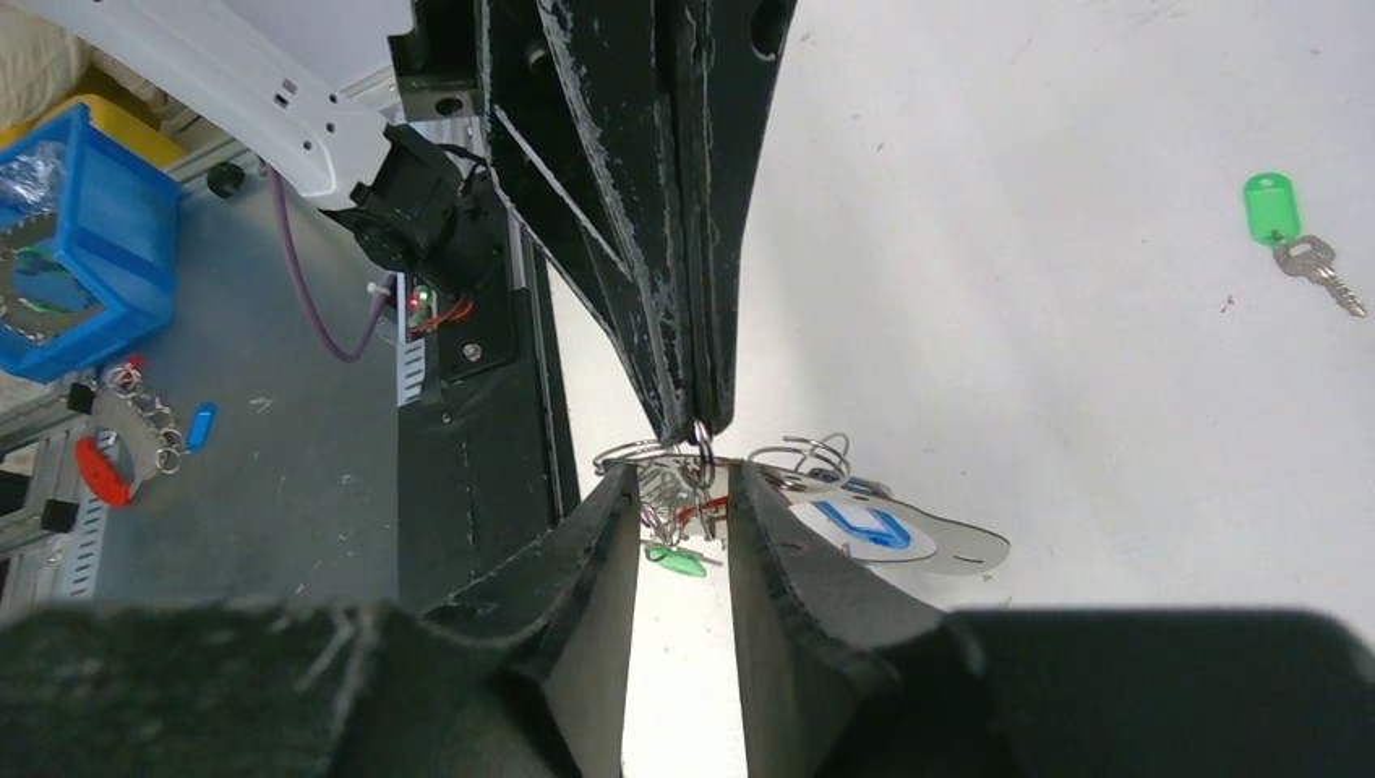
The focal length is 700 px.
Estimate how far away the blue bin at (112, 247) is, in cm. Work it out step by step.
Actual span ~ 24.8 cm
Opposite edges: (89, 123), (89, 367)
Span in pixels = 367 - 123 = 244 px
Distance from the camera = focal length * actual span / span in pixels = 700 * 24.8 / 244 = 71.1 cm
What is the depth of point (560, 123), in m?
0.15
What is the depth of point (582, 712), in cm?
6.6
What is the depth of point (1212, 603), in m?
0.34
